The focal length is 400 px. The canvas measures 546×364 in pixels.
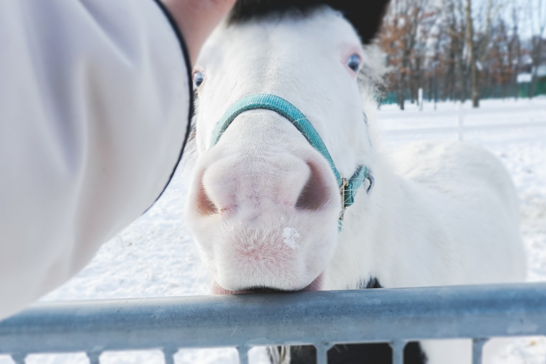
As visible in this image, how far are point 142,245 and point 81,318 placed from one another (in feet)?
2.31

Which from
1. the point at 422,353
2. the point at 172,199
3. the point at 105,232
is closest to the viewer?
the point at 105,232

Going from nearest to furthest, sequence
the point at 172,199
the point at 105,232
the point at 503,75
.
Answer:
the point at 105,232 < the point at 172,199 < the point at 503,75

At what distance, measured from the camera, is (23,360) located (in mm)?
916

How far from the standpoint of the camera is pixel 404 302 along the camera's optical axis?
0.84m

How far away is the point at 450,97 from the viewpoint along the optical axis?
29.8 m

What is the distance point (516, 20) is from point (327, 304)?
43278 mm

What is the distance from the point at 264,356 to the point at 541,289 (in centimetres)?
287

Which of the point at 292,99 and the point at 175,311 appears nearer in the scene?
the point at 175,311

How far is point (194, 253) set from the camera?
1.47 meters

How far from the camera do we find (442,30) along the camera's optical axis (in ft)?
77.3

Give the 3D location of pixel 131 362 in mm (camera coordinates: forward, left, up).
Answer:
(2986, 1085, -1381)

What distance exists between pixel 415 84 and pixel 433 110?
2.97 m

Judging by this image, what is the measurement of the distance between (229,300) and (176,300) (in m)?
0.12

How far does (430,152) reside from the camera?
142 inches

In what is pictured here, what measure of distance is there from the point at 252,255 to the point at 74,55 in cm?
56

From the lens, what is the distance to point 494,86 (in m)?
39.5

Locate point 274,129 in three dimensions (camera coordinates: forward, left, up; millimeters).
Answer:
(974, -2, 125)

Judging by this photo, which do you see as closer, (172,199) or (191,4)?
(191,4)

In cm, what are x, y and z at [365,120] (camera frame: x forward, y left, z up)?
(165, -37, 25)

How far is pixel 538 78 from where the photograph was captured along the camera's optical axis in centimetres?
3741

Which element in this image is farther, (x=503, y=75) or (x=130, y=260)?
(x=503, y=75)

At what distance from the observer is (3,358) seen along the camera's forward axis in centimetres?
296
